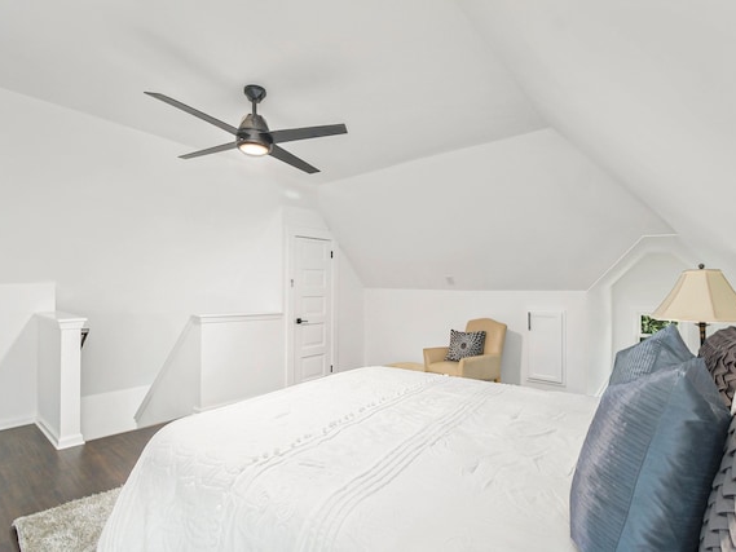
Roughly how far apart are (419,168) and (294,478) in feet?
11.0

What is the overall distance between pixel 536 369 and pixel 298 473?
3787mm

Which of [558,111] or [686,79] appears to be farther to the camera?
[558,111]

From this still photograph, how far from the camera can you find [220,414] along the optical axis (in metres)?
1.61

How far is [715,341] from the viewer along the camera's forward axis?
1662mm

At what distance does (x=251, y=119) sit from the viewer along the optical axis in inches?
92.9

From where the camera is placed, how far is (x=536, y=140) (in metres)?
3.22

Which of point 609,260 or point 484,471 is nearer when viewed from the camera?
point 484,471

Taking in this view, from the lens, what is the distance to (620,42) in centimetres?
120

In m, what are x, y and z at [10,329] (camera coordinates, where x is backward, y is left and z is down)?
(-3.00, 2.84, 0.42)

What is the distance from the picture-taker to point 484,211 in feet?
12.9

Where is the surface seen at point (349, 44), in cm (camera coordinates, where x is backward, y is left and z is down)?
(-214, 10, -129)

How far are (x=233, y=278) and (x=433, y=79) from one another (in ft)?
9.62

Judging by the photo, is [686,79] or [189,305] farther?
[189,305]

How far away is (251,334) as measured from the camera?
13.0 feet

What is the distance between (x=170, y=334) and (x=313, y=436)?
3.02 m

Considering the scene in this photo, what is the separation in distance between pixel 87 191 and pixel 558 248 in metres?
4.34

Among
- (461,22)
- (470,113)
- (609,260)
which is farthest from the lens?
(609,260)

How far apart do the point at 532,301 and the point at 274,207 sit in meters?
3.16

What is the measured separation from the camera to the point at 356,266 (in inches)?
216

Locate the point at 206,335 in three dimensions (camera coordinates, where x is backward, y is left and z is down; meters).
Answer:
(-3.56, 1.51, 0.56)

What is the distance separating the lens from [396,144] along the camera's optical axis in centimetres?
348

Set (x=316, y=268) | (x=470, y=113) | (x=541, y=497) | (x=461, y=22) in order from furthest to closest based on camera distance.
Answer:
(x=316, y=268), (x=470, y=113), (x=461, y=22), (x=541, y=497)
